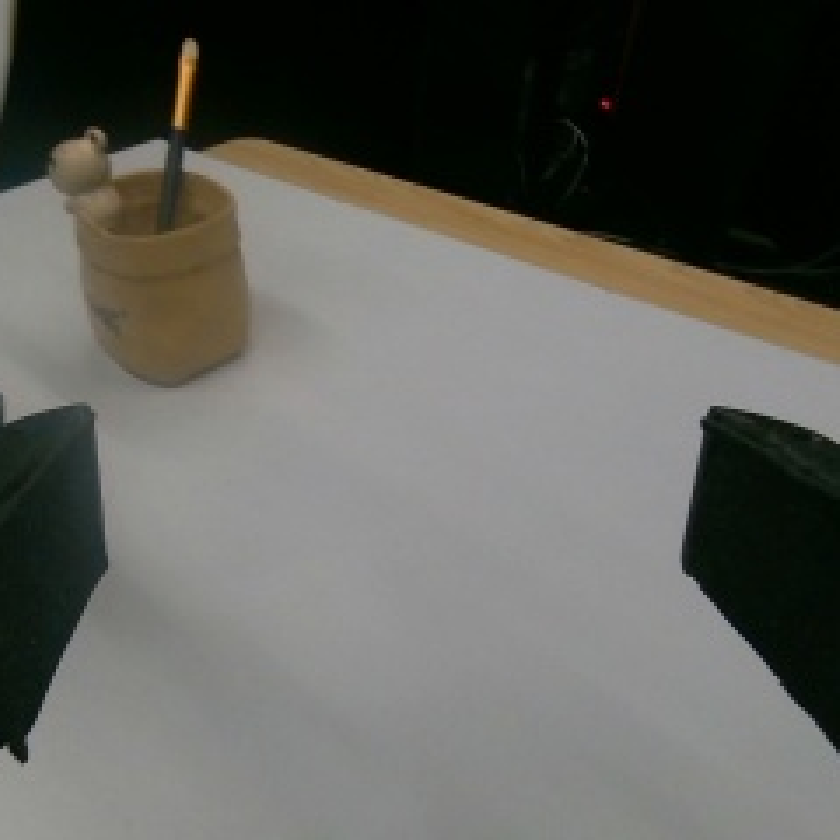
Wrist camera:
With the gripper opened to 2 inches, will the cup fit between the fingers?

No

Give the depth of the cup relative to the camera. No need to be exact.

About 12 inches

